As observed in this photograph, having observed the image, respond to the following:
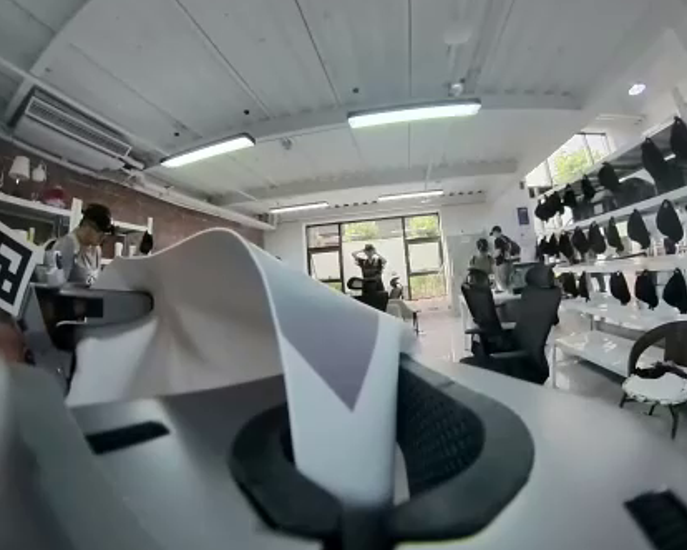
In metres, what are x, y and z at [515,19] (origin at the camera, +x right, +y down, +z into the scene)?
(1.136, -1.777, 0.921)

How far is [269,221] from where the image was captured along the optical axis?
5.715 m

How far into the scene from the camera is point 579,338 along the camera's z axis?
80.26 inches

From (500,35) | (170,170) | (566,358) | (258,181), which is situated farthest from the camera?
(258,181)

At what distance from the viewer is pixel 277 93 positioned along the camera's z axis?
198.0 cm

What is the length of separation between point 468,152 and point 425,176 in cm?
82.9

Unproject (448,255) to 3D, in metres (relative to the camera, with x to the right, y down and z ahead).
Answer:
(2.216, -0.384, 4.964)

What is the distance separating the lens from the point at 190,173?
357.9 centimetres

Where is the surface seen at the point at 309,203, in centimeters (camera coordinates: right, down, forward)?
(-68.5, -136.3, 475.5)

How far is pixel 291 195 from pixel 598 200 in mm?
4409

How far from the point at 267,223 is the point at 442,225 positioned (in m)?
3.932

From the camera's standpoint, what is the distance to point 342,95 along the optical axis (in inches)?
79.36

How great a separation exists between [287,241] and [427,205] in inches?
127.26

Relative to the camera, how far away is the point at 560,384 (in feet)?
5.519

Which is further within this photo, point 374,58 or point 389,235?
point 389,235

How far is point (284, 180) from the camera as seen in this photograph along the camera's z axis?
4.137 meters

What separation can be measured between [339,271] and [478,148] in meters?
3.685

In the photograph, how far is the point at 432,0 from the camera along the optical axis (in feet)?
3.117

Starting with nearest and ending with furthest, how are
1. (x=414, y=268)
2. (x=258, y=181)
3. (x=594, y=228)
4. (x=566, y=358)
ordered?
(x=594, y=228) < (x=566, y=358) < (x=258, y=181) < (x=414, y=268)

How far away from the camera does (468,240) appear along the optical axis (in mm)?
4823

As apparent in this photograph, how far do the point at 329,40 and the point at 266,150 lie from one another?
1912 millimetres

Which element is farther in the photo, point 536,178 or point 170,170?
point 536,178

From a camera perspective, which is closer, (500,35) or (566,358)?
(500,35)
